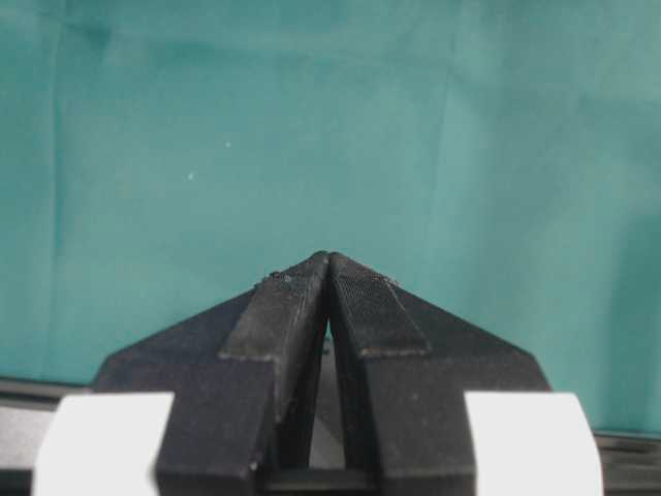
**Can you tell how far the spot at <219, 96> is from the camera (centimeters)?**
I'd say 31.9 cm.

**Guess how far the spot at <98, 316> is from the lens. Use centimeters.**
It's 31.9 cm away.

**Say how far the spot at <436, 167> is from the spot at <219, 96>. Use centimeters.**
About 11.3 cm.

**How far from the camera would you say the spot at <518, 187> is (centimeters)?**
About 33.3 cm from the camera.

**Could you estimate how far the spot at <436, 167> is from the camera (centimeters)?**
Depth: 32.9 cm.

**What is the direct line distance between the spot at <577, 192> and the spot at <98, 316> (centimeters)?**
24.8 cm

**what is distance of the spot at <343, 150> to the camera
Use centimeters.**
It's roughly 32.5 cm from the lens.

